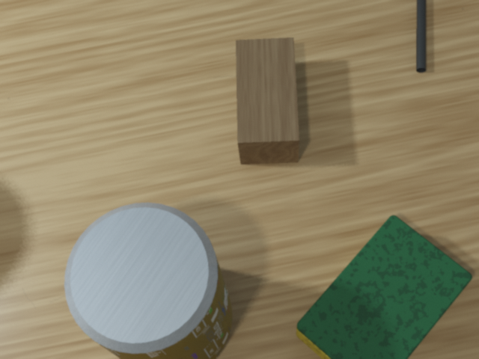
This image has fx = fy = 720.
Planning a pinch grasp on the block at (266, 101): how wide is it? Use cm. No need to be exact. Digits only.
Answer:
4
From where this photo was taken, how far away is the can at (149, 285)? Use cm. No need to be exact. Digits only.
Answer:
34
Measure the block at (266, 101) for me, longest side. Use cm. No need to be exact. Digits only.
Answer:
8
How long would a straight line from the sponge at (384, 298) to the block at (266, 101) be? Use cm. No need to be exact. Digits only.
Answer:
14
